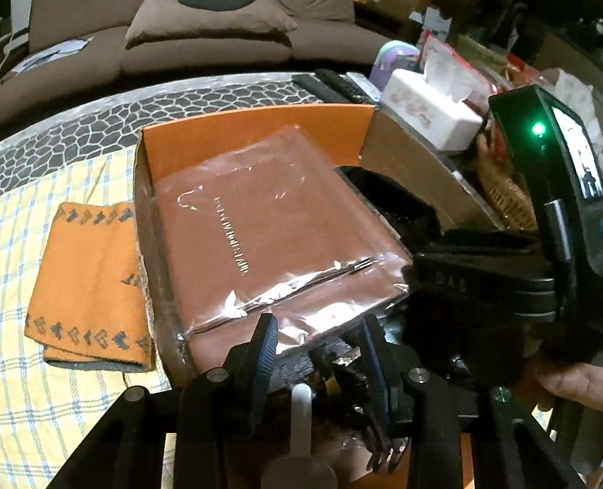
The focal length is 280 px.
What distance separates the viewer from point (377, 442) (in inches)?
6.05

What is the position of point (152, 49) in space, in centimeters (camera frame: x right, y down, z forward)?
(-47.1, -60.4, 63.3)

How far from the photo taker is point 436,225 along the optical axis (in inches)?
8.69

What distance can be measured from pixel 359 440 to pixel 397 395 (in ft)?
0.433

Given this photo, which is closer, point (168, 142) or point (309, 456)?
point (309, 456)

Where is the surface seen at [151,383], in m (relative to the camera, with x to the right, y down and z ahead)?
(-0.108, 0.097, 0.163)

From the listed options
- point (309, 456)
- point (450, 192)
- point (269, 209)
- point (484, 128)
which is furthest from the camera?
point (484, 128)

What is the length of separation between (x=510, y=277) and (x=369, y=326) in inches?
2.41

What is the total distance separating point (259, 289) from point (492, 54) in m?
0.636

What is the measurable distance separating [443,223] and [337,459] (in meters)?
0.224

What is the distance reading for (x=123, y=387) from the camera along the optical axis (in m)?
0.153

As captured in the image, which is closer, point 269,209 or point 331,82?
point 269,209

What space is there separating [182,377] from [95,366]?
11.4 cm

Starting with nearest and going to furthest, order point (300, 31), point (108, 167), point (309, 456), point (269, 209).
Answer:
point (309, 456)
point (269, 209)
point (108, 167)
point (300, 31)

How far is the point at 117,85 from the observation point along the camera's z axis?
2.217 ft

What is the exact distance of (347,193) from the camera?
0.192 metres

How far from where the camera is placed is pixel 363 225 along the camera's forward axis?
0.571ft

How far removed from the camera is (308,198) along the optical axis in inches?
7.56

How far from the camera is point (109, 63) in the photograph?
1.969ft

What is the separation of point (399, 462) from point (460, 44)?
74.4 centimetres

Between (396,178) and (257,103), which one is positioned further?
(257,103)

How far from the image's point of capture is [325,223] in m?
0.177

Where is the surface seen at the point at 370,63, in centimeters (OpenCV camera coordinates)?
(30.3, -82.9, 107.8)
